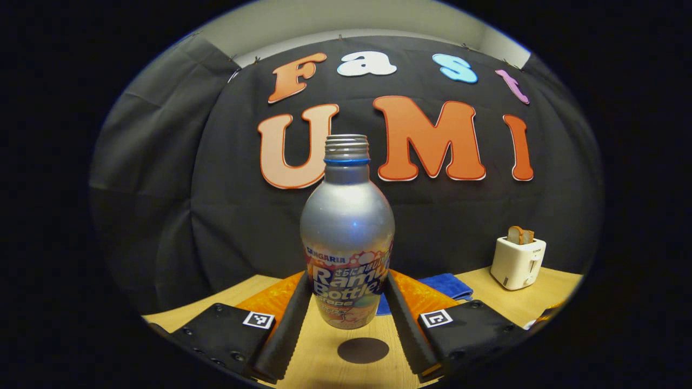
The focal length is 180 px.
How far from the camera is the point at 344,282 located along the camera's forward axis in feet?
0.33

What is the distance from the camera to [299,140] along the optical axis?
55.8 cm

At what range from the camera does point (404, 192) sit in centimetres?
49.5

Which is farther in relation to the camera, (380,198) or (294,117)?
(294,117)

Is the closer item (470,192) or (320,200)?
(320,200)

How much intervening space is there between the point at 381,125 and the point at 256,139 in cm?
47.1

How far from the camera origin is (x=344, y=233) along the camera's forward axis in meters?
0.09

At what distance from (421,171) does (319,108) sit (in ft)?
1.39

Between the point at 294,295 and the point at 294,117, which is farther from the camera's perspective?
the point at 294,117

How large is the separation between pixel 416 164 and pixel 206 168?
0.86 meters

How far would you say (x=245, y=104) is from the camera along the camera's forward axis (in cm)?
60.3

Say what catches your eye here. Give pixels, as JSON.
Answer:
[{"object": "water bottle", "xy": [347, 232]}, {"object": "dark round coaster", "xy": [363, 350]}]

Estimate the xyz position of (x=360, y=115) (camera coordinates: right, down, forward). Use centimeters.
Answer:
(5.0, -31.2, 52.4)

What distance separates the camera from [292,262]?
1.873 feet

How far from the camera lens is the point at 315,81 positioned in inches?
21.70

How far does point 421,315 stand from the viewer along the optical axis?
0.219ft

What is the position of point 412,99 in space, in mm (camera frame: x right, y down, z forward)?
(237, -395, 493)

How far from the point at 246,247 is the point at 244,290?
0.20m
